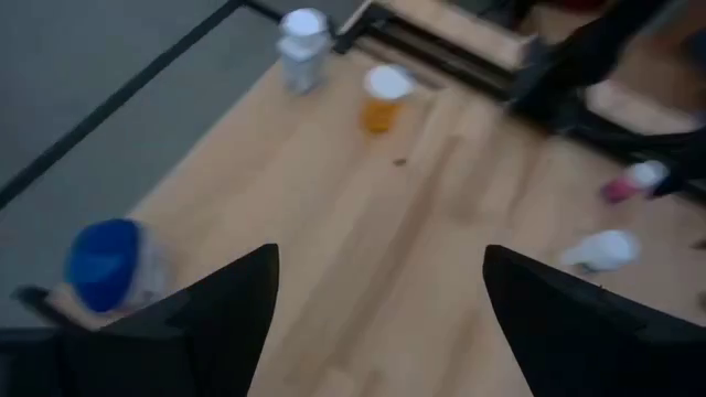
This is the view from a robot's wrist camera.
Q: From the wrist camera view, how far is the blue-lidded bottle located at x=105, y=265 from the fingertips?
a) 5.7 inches b) 8.7 inches c) 3.7 inches d) 2.4 inches
A: b
